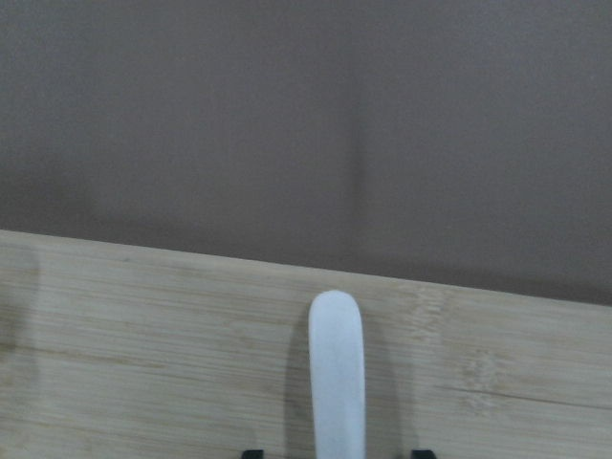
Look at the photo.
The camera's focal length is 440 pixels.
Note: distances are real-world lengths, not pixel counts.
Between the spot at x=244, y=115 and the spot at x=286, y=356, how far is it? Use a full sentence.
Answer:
A string stretched from the spot at x=286, y=356 to the spot at x=244, y=115 would measure 90 mm.
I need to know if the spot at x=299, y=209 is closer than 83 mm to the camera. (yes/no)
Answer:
no
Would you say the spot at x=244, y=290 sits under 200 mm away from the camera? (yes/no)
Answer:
yes
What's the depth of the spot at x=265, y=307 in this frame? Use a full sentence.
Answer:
The estimated depth of the spot at x=265, y=307 from the camera is 154 mm.
